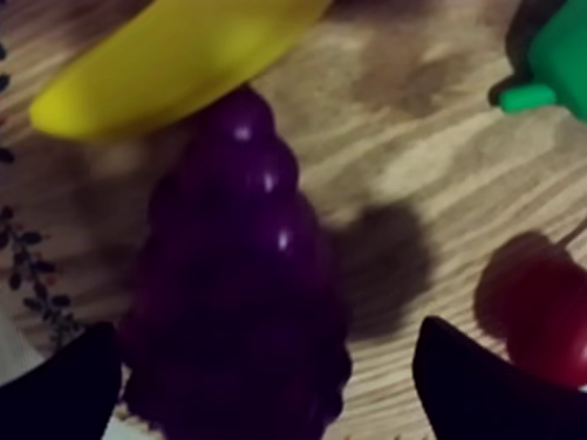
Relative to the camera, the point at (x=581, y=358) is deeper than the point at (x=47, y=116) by 2.0 cm.
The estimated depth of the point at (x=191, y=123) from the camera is 13.7 cm.
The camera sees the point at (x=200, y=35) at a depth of 10.2 cm.
